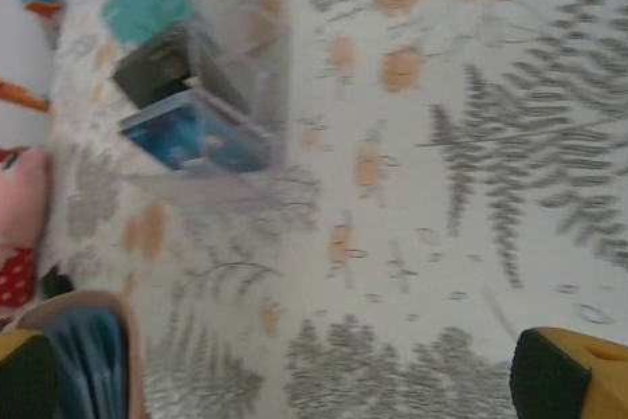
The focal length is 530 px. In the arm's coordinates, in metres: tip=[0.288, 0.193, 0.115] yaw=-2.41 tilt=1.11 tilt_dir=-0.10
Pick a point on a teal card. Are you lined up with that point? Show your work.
Teal card: at (153, 2)
Spot straight below the gripper: (568, 335)
Error right in the picture ≈ -0.158 m
Error up in the picture ≈ 0.164 m
Picture right, in the arm's axes = (cos(yaw), sin(yaw)) = (cos(-2.41), sin(-2.41)) = (-0.744, -0.668)
Picture up, in the arm's axes = (-sin(yaw), cos(yaw)) = (0.668, -0.744)
Move = error right × picture right + error up × picture up = -0.158 × (-0.744, -0.668) + 0.164 × (0.668, -0.744) = (0.227, -0.016) m
New position = tip + move = (0.288, 0.193) + (0.227, -0.016) = (0.515, 0.177) m
Distance to move = √(0.227² + (-0.016)²) = 0.228 m
Lined up (within 0.02 m)? 0.228 ≥ 0.02, so no
